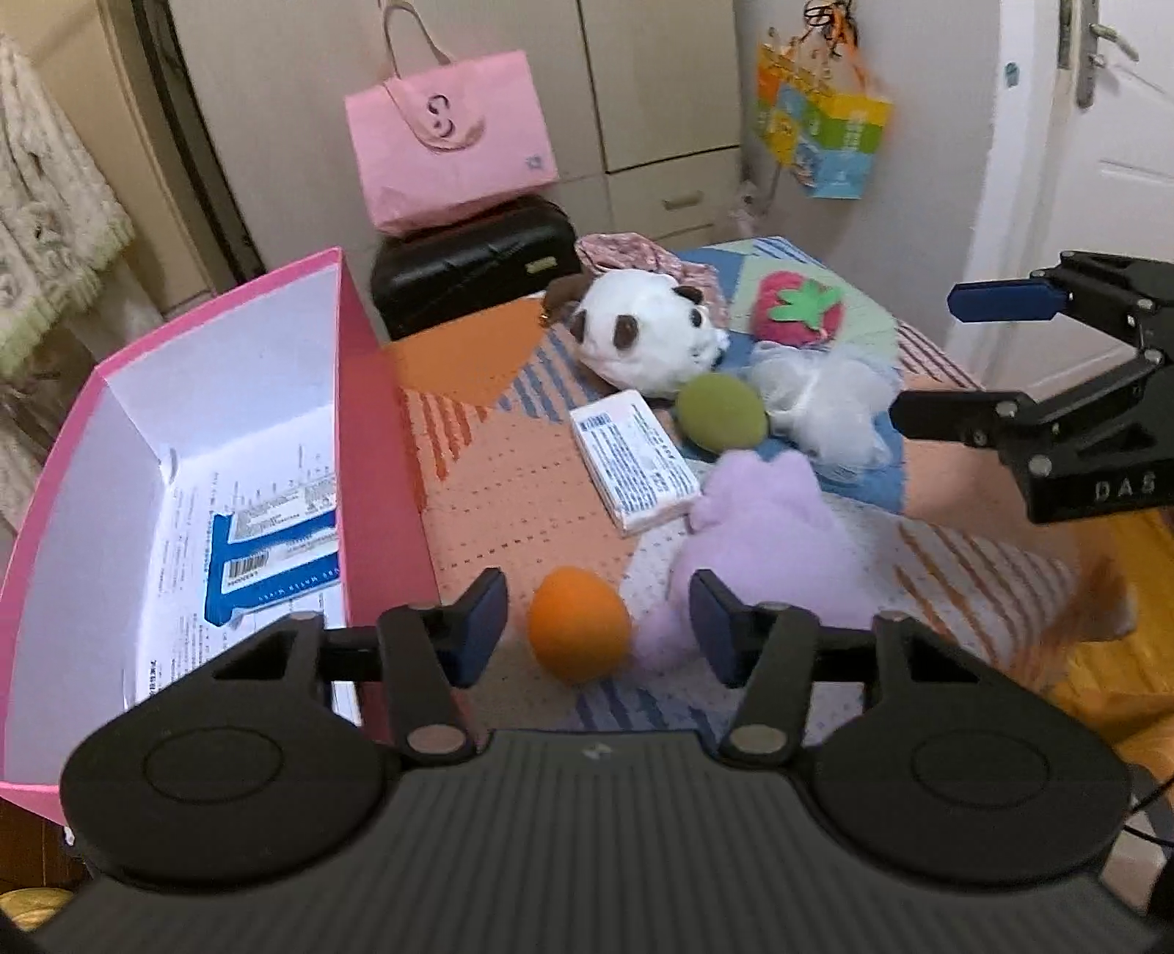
In the photo, compared with the green ball @ (719,409), is the pink bag @ (454,140) down or up?
Answer:
Up
Taking the pink box @ (271,382) as the reference point, is the green ball @ (719,409) to the right or to the left in the picture?
Answer:
Right
Moving the pink box @ (271,382) horizontally to reach the orange ball @ (580,624): right or left?
Answer:
Right
